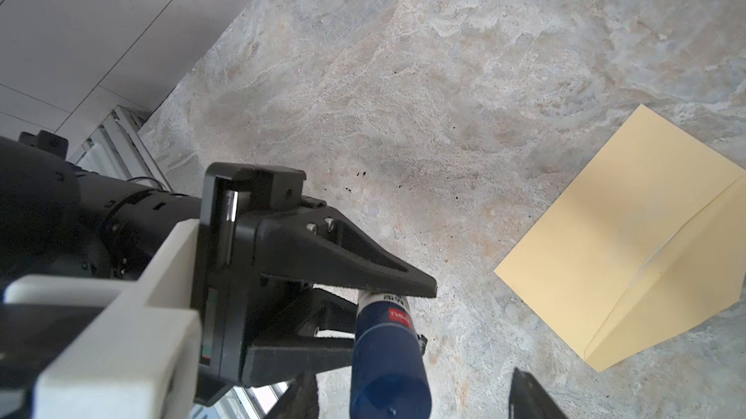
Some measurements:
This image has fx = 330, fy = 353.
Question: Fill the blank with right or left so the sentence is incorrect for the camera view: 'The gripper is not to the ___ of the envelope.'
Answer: left

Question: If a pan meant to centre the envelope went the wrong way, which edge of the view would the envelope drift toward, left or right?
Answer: right

